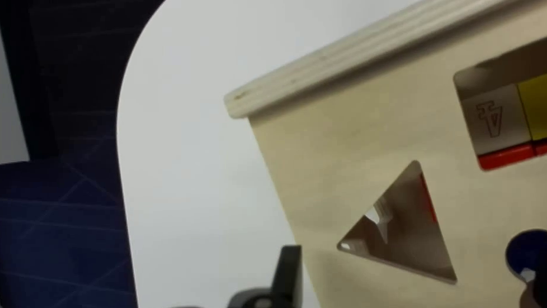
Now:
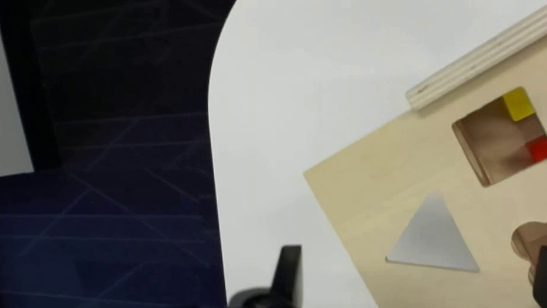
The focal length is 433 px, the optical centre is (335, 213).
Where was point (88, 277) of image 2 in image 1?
[82, 265]
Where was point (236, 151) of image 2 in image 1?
[142, 192]
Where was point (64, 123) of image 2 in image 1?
[60, 114]
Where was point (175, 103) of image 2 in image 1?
hidden
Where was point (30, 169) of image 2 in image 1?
[26, 158]
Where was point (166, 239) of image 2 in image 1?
hidden
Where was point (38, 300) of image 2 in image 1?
[37, 283]
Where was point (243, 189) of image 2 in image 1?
[150, 230]
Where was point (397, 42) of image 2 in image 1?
hidden
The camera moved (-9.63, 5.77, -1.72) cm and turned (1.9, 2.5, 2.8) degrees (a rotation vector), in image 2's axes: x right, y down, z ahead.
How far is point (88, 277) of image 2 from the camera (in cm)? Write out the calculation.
Match in image 1: (82, 265)
Lens distortion: small
With the camera's turn undone = (82, 265) rotated by (-1.9, -2.5, -2.8) degrees = (58, 294)
Parallax in x = 58 - 88 = -30 px
Pixels from centre = 58 - 335 = -277 px
Depth = (focal length × move right - pixels from centre × move ahead) / parallax = (433 × (-9.63) - (-277) × (-1.72)) / (-30) = (-4169.79 - 476.44) / (-30) = -4646.23 / (-30) = 154.9 cm
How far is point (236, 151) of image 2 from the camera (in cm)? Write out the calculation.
Match in image 1: (142, 192)
Lens distortion: small
With the camera's turn undone = (142, 192) rotated by (-1.9, -2.5, -2.8) degrees = (119, 216)
Parallax in x = 119 - 236 = -117 px
Pixels from centre = 119 - 335 = -216 px
Depth = (focal length × move right - pixels from centre × move ahead) / parallax = (433 × (-9.63) - (-216) × (-1.72)) / (-117) = (-4169.79 - 371.52) / (-117) = -4541.31 / (-117) = 38.8 cm
